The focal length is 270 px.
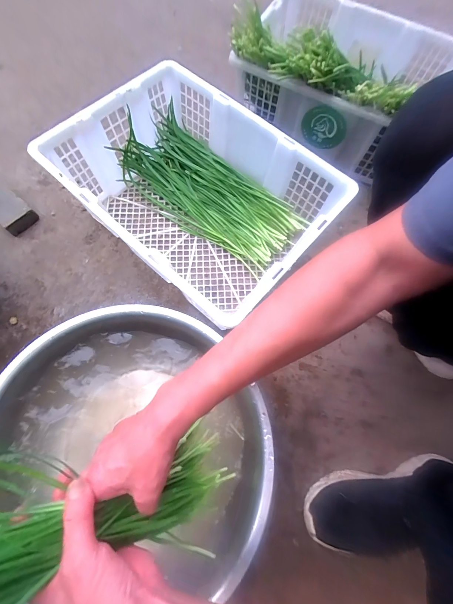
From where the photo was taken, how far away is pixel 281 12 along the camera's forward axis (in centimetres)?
62.8

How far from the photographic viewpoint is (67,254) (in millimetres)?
564

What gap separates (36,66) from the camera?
691 millimetres

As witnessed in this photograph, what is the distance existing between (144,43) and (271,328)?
0.990 m

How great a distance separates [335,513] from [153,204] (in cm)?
66.5

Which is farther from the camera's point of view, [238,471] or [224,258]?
[224,258]

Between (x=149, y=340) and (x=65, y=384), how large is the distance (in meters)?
0.145

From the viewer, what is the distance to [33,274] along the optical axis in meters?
0.542

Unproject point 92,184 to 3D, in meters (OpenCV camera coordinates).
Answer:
(-0.279, -0.246, 0.560)

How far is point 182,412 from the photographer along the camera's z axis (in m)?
0.238

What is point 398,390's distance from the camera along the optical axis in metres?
0.508

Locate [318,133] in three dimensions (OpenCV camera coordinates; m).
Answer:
(0.207, -0.381, 0.604)

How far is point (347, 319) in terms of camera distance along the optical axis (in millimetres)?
233

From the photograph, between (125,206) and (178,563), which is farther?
(125,206)

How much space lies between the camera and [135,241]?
0.407 metres

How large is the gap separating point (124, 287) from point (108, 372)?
17.7cm

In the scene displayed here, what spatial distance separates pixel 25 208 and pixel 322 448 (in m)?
0.755

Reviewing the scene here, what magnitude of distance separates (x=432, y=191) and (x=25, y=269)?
0.656m

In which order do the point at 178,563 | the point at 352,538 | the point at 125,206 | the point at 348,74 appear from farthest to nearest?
the point at 125,206
the point at 348,74
the point at 352,538
the point at 178,563

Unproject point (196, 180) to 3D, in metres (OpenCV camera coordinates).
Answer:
(-0.067, -0.276, 0.607)

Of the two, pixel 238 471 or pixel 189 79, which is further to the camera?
pixel 189 79

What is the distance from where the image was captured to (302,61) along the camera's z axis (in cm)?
46.5

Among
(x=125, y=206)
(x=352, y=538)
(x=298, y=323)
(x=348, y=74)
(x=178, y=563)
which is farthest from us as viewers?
(x=125, y=206)
